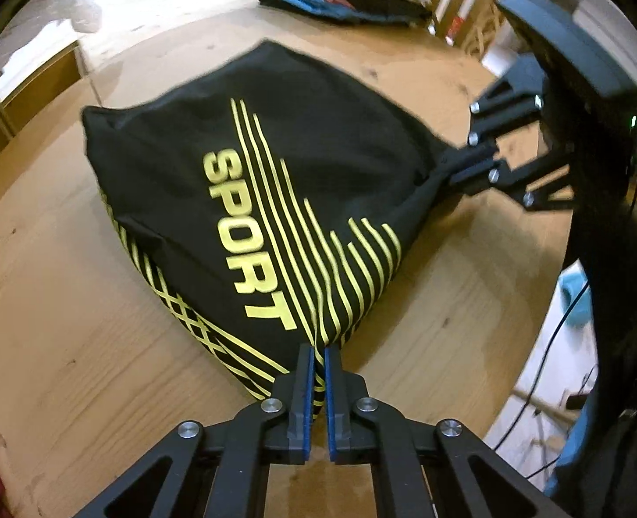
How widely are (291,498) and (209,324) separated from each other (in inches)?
4.77

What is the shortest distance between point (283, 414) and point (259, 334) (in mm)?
68

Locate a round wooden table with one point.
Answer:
(52,299)

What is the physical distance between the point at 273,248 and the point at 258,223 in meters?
0.019

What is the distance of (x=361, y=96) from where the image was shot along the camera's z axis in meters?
0.200

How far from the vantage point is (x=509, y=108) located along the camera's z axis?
0.427 ft

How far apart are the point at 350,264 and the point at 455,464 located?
11.9 cm

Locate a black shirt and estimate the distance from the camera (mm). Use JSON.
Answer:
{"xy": [219, 176], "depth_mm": 165}

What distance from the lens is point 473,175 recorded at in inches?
6.09

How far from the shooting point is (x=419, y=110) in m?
0.268

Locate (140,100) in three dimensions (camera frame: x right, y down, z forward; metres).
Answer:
(-0.209, -0.193, 0.224)

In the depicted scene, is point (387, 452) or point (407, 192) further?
point (407, 192)

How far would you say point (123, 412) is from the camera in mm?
120

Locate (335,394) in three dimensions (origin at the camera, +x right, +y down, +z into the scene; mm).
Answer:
(6, 46, 83)

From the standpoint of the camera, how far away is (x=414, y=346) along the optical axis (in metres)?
0.165

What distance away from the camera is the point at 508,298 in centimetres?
19.0

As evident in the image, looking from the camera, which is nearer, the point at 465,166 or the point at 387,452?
the point at 387,452

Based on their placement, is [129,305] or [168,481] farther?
[129,305]

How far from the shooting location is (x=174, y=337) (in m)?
0.146
